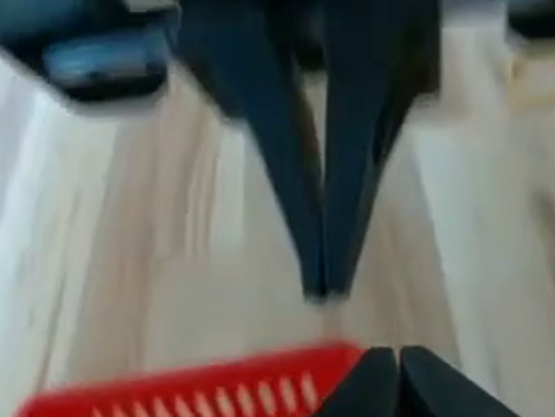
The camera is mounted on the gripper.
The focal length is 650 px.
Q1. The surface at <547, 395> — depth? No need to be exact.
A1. The surface at <547, 395> appears at a camera distance of 22cm.

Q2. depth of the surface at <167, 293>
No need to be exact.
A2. The surface at <167, 293> lies at roughly 30cm from the camera.

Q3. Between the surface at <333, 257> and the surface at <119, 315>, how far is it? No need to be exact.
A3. As the crow flies, the surface at <119, 315> to the surface at <333, 257> is 16cm.

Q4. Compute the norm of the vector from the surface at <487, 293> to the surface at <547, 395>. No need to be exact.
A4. The distance of the surface at <487, 293> from the surface at <547, 395> is about 5cm.

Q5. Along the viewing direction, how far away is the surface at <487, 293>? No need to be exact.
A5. The surface at <487, 293> is at a depth of 26cm.

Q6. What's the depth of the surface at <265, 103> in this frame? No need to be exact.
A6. Measured from the camera, the surface at <265, 103> is 17cm away.

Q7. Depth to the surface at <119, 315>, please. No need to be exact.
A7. The distance between the lens and the surface at <119, 315> is 30cm.

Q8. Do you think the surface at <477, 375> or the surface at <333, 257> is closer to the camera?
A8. The nearer to the camera, of the surface at <477, 375> and the surface at <333, 257>, is the surface at <333, 257>.

